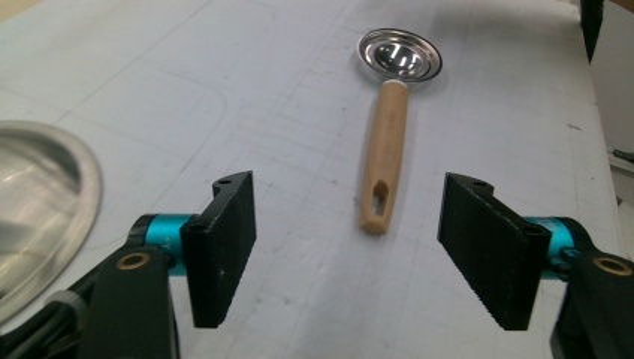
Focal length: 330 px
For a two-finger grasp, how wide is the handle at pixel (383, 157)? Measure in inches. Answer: 0.9
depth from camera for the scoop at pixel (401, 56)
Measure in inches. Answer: 11.2
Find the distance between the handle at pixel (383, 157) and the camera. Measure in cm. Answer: 20.5
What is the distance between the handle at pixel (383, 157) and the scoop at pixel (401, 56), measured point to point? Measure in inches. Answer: 5.0
